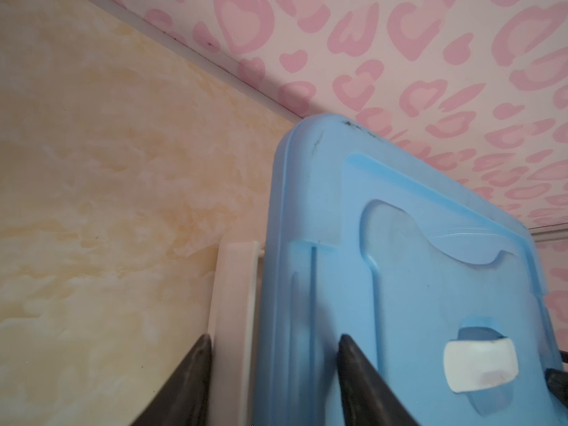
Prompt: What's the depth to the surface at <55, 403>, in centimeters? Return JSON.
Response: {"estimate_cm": 16.6}

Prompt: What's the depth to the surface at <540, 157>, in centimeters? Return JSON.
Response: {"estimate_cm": 45.5}

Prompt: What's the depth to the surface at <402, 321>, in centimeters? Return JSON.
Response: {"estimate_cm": 12.7}

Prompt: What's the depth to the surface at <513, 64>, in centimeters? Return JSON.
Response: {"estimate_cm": 31.1}

